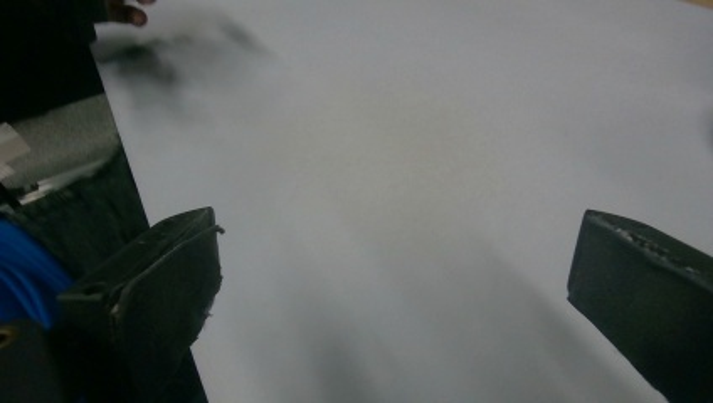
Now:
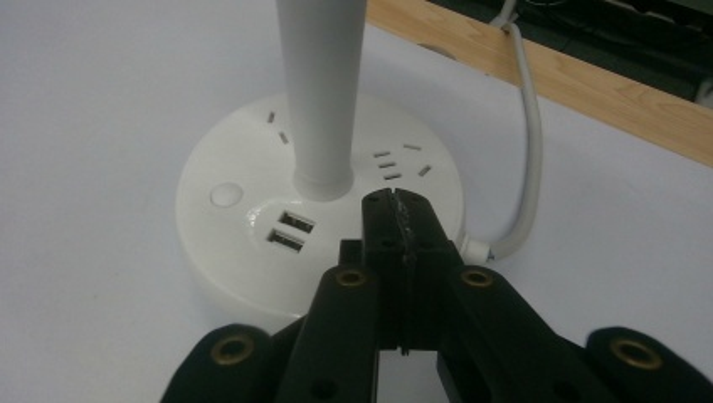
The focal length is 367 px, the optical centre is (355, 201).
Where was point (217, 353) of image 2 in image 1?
on the gripper
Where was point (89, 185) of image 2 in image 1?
[607, 116]
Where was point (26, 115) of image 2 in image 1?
[536, 71]
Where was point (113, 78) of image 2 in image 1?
[581, 56]
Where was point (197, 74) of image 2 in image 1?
[648, 59]
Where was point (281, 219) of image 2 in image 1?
out of view
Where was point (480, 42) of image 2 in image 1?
out of view
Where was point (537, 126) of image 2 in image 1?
out of view
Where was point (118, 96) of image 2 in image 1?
[593, 67]
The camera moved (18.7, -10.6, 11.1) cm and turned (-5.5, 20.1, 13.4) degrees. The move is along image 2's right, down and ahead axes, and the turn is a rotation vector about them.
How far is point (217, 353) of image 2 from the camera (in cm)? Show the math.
Same point in image 1: it moves with the camera, so can't triangulate
Depth by eye ≈ 5.7 cm
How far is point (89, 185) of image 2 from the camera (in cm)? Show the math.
Same point in image 1: (607, 116)
Lens distortion: small
With the camera's turn undone = (607, 116) rotated by (5.5, -20.1, -13.4) degrees = (429, 57)
Parallax in x = 429 − 89 = 340 px
Pixels from centre = 429 − 355 = 74 px
Depth = (focal length × move right − pixels from centre × move ahead) / parallax = (367 × 18.7 − 74 × 11.1) / 340 = (6862.9 − 821.4) / 340 = 6041.5 / 340 = 17.8 cm
